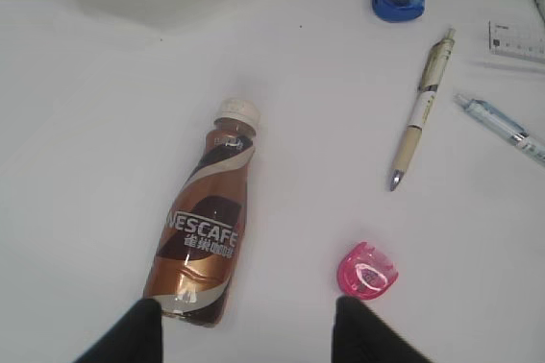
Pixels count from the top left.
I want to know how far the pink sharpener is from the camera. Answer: around 34.5 cm
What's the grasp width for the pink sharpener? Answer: around 4.0 cm
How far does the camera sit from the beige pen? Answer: around 38.3 cm
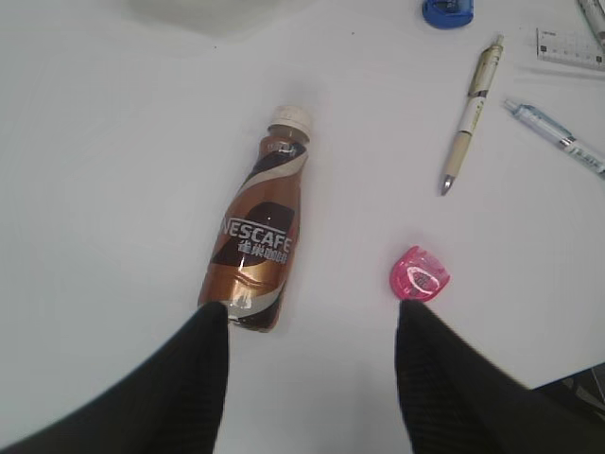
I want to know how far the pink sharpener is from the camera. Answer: around 34.5 cm
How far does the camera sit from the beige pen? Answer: around 38.5 cm
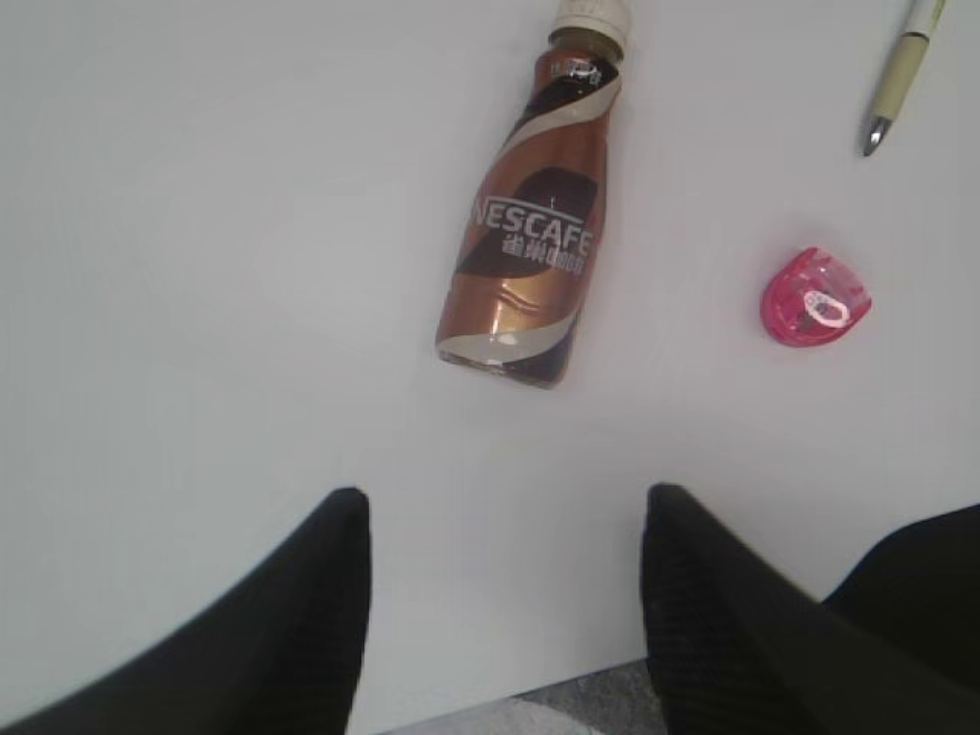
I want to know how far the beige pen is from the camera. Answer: around 32.7 cm
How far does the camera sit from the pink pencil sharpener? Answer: around 31.9 cm
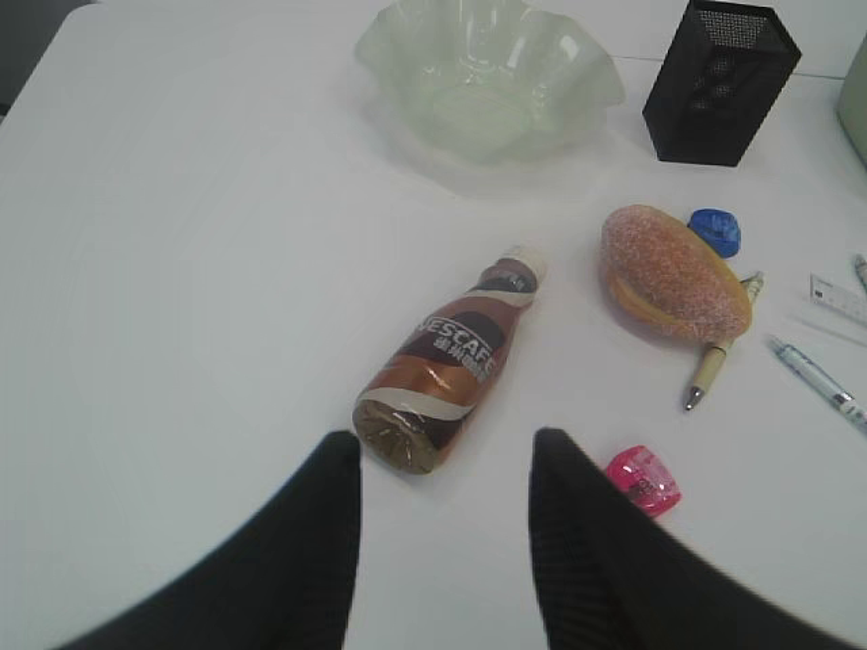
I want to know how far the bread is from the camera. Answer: around 41.8 cm
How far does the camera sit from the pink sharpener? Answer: around 37.0 cm
